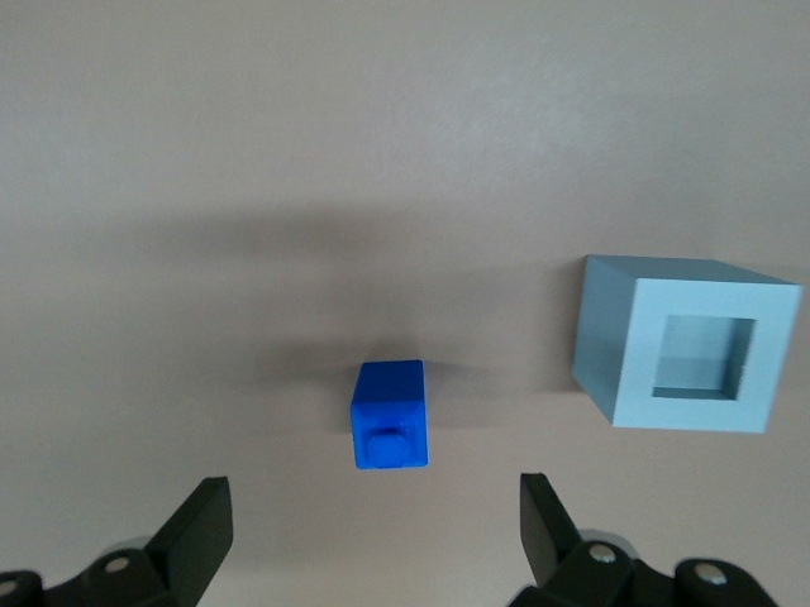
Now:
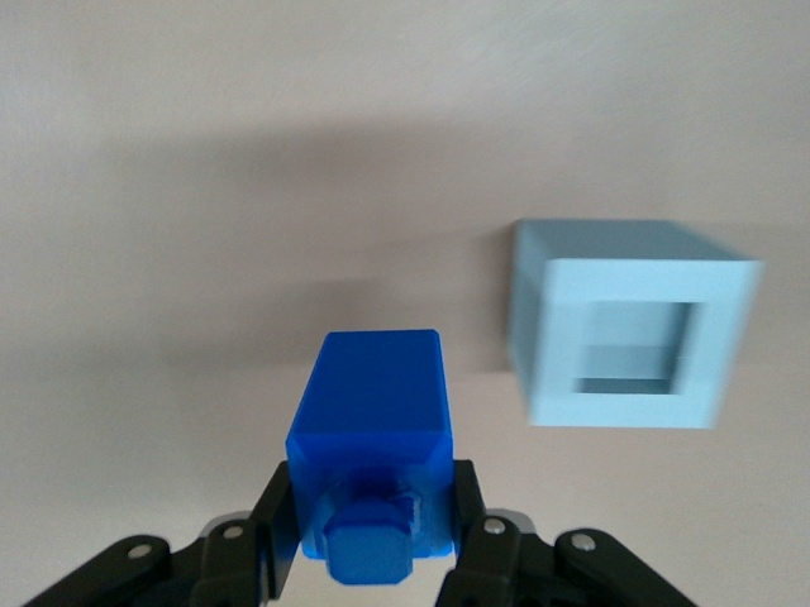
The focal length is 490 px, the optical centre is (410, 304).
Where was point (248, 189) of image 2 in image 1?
[353, 220]
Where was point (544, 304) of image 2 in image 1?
[627, 317]
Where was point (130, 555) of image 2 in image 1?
on the gripper
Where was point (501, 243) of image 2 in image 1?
[568, 277]
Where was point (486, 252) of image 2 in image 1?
[556, 282]
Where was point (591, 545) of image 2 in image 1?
on the gripper
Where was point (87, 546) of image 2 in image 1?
hidden
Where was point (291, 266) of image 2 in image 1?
[382, 290]
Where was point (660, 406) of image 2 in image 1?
[725, 411]
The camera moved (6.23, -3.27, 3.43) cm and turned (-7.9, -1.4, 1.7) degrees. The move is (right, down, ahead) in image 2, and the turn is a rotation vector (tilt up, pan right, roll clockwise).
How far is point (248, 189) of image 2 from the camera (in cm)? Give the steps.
Same point in image 1: (353, 220)
Lens distortion: small
With the camera's turn undone = (353, 220) rotated by (7.9, 1.4, -1.7) degrees = (360, 150)
Parallax in x = 360 − 248 = 112 px
Pixels from centre = 360 − 410 = -50 px
Depth = (focal length × move right − pixels from centre × move ahead) / parallax = (490 × 6.23 − (-50) × 3.43) / 112 = (3052.7 − (-171.5)) / 112 = 3224.2 / 112 = 28.8 cm
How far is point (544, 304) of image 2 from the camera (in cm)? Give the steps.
Same point in image 1: (627, 317)
Lens distortion: small
With the camera's turn undone = (627, 317) rotated by (7.9, 1.4, -1.7) degrees = (642, 242)
Parallax in x = 642 − 544 = 98 px
Pixels from centre = 642 − 410 = 232 px
Depth = (focal length × move right − pixels from centre × move ahead) / parallax = (490 × 6.23 − 232 × 3.43) / 98 = (3052.7 − 795.76) / 98 = 2256.94 / 98 = 23.0 cm
